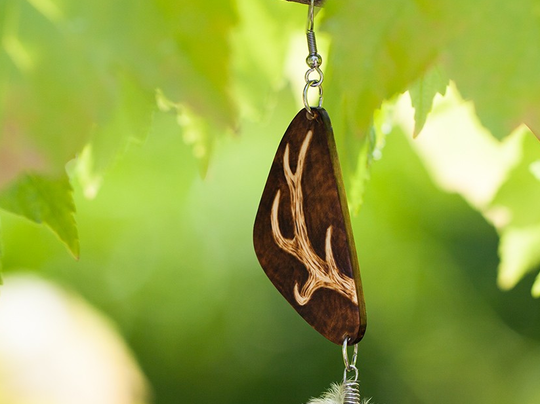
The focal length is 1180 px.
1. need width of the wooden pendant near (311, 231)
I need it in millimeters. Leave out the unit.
18
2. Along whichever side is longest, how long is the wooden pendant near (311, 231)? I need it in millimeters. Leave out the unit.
41
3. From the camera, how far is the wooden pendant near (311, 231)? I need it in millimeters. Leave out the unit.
213
